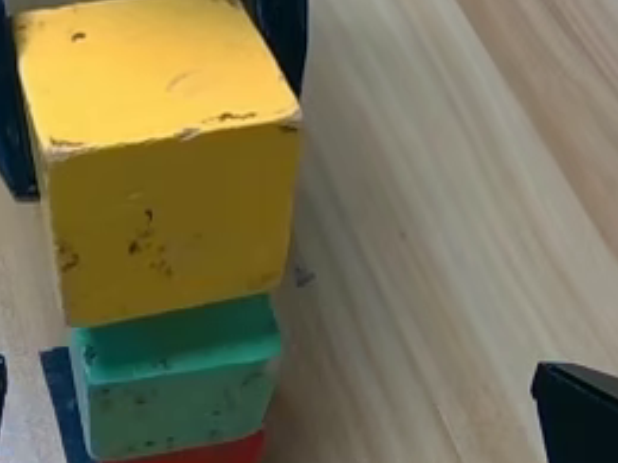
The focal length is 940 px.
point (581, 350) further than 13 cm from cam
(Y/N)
Y
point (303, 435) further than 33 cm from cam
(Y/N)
N
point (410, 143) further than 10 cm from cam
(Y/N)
Y
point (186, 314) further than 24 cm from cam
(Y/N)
N
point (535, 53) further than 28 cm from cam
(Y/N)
Y
